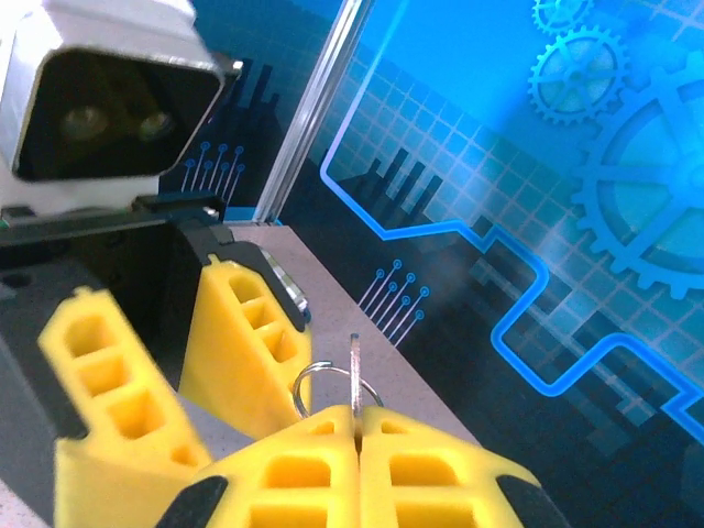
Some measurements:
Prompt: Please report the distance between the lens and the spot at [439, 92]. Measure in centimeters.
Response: Its depth is about 71.3 centimeters.

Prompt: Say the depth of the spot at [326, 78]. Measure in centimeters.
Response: I'd say 82.9 centimeters.

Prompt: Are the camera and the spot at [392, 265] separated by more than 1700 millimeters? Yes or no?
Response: No

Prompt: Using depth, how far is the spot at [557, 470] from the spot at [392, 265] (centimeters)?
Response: They're about 41.5 centimeters apart.

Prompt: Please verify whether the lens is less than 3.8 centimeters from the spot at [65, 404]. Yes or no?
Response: No

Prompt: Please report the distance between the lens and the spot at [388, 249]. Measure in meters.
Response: 0.801 meters or so.

